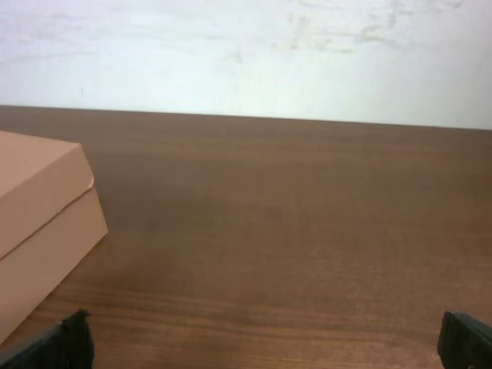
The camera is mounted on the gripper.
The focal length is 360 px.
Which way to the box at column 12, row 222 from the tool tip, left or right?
left

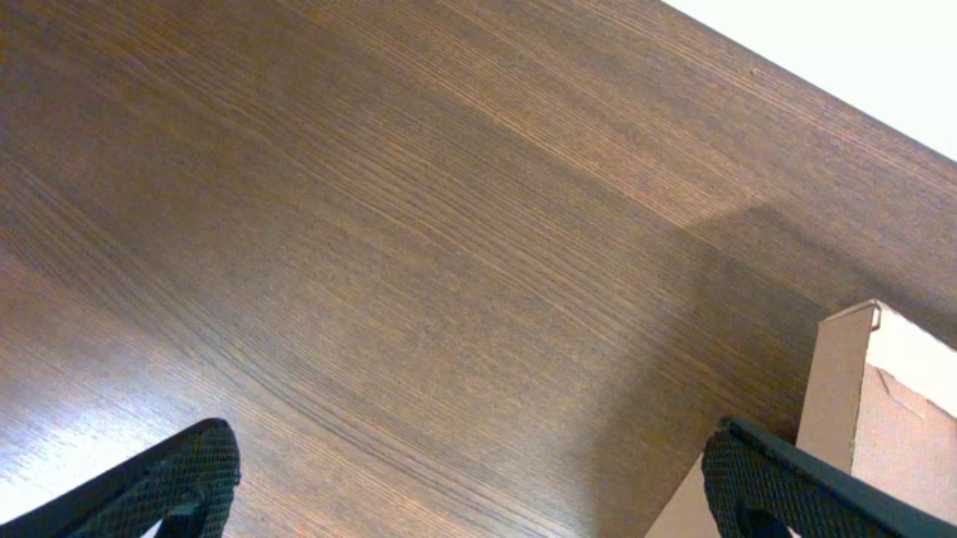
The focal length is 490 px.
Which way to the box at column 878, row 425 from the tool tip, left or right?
right

